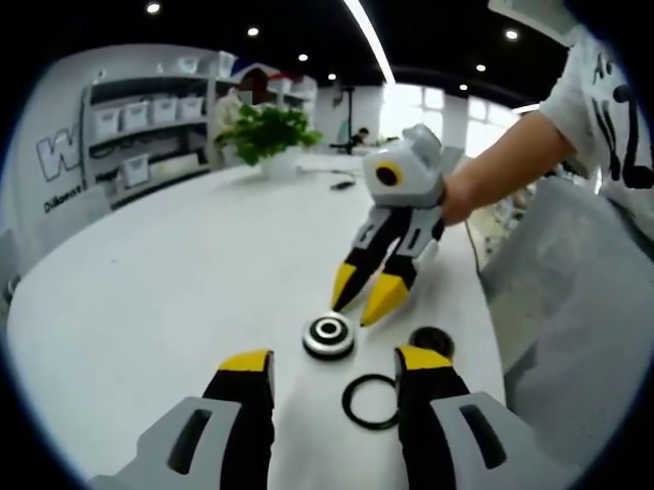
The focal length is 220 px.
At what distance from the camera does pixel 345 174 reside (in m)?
0.871

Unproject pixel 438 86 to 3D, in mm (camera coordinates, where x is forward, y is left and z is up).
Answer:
(3443, -2432, 3791)

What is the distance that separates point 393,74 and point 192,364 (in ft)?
18.774

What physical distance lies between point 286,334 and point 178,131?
276.9 centimetres

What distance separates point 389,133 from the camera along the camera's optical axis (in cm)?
427.9

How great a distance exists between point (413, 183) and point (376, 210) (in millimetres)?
65

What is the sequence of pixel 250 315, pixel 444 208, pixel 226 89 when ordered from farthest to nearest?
pixel 226 89, pixel 444 208, pixel 250 315

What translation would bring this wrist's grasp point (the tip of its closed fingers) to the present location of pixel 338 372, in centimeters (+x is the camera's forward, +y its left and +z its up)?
(3.3, -0.1, -3.4)

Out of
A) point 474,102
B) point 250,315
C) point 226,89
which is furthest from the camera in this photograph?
point 474,102

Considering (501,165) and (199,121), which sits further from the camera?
(199,121)

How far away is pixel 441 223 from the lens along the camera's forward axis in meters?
0.193

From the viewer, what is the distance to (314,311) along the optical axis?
20.6 cm

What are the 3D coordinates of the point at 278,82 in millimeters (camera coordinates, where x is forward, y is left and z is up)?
(2673, 885, 2775)

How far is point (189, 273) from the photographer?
0.248 meters

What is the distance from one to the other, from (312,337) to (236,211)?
39.5 cm

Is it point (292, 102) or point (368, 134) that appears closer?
point (292, 102)

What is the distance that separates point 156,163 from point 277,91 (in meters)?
2.268

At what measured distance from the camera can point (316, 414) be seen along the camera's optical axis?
0.116m

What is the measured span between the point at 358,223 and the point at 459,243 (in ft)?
0.646

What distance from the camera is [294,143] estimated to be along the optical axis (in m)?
0.696

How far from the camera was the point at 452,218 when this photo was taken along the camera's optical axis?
9.21 inches

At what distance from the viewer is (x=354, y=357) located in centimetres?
16.1

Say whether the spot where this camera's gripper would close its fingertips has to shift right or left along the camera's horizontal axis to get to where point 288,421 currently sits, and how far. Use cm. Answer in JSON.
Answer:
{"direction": "left", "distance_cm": 3.3}

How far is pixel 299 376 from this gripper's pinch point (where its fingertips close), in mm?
53

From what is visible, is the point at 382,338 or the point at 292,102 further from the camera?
the point at 292,102

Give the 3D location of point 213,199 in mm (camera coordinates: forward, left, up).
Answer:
(561, 354, 155)

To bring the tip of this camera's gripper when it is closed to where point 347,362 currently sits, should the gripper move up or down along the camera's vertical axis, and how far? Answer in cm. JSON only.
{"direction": "down", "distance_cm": 3.0}
